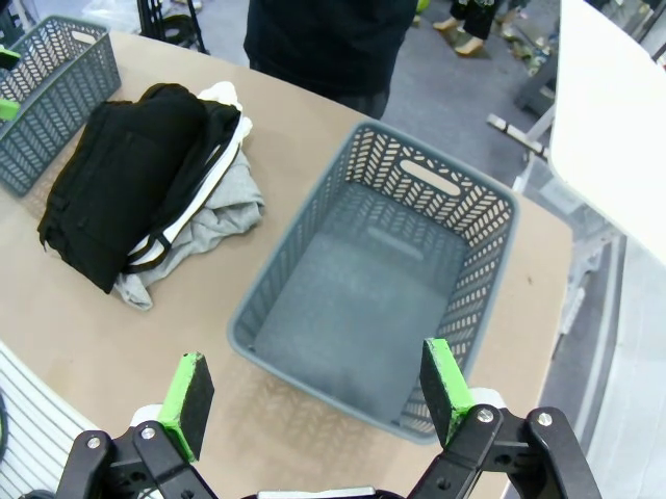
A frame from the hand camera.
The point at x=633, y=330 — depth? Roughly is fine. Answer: 134 cm
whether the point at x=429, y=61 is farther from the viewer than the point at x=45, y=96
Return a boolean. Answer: True
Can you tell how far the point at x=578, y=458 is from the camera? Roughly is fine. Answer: 7 cm
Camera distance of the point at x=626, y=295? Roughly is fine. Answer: 148 cm
